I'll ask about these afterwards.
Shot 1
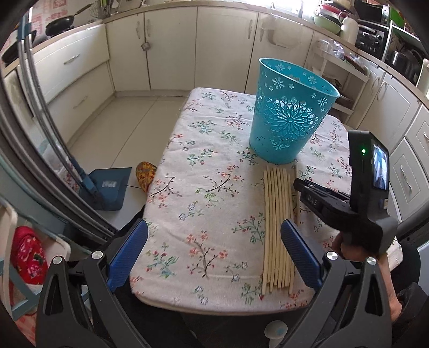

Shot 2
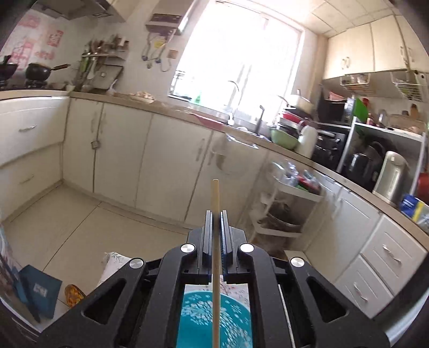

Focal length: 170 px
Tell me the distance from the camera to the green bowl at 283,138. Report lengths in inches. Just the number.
41.1
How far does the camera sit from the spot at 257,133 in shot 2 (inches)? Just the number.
54.5
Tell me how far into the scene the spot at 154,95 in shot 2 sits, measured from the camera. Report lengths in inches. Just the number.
51.6
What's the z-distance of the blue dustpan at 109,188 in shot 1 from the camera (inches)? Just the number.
26.6
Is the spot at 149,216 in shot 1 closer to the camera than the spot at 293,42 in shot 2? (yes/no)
yes
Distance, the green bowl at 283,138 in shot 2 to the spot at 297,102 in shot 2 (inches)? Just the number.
17.8
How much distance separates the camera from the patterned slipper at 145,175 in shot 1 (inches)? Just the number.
26.9
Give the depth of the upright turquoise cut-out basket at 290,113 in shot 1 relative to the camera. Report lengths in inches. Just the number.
7.7
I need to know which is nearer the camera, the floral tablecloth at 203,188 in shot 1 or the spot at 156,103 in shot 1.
floral tablecloth at 203,188 in shot 1
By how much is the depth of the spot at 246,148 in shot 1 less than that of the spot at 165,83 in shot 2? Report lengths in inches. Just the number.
39.0
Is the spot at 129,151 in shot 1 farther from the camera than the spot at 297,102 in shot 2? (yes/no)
no
